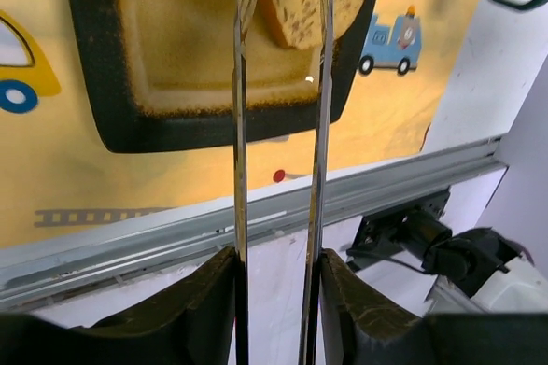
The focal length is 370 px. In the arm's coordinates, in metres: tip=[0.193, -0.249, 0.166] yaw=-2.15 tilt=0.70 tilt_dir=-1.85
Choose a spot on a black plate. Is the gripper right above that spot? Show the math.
Black plate: pixel (129, 131)
Going straight down, the gripper lands at: (154, 137)
Offset right in the image ≈ -0.013 m
Offset up in the image ≈ 0.009 m
Image right, in the arm's axes = (cos(yaw), sin(yaw)) = (cos(-2.15), sin(-2.15)) = (-0.547, -0.837)
Image up, in the arm's axes = (-sin(yaw), cos(yaw)) = (0.837, -0.547)
Move = offset right · image right + offset up · image up = -0.013 · (-0.547, -0.837) + 0.009 · (0.837, -0.547) = (0.015, 0.006) m
Goal = tip + move = (0.193, -0.249) + (0.015, 0.006) = (0.208, -0.243) m
Distance to move = √(0.015² + 0.006²) = 0.016 m
Lined up (within 0.02 m)? 0.016 < 0.02, so yes
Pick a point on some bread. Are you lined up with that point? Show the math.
Bread: pixel (289, 9)
Going straight down, the gripper lands at: (154, 137)
Offset right in the image ≈ 0.097 m
Offset up in the image ≈ 0.061 m
Image right, in the arm's axes = (cos(yaw), sin(yaw)) = (cos(-2.15), sin(-2.15)) = (-0.547, -0.837)
Image up, in the arm's axes = (-sin(yaw), cos(yaw)) = (0.837, -0.547)
Move = offset right · image right + offset up · image up = 0.097 · (-0.547, -0.837) + 0.061 · (0.837, -0.547) = (-0.002, -0.115) m
Goal = tip + move = (0.193, -0.249) + (-0.002, -0.115) = (0.191, -0.364) m
Distance to move = √((-0.002)² + (-0.115)²) = 0.115 m
Lined up (within 0.02 m)? 0.115 ≥ 0.02, so no
